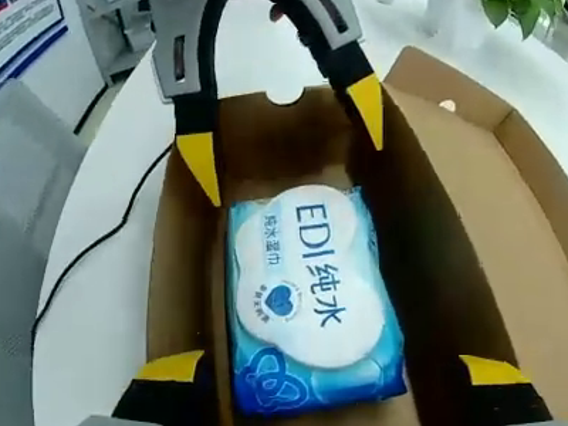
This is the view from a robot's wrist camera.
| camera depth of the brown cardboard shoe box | 13.1 centimeters |
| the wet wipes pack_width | 8.2 centimeters |
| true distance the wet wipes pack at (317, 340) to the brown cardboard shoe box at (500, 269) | 9.7 centimeters |
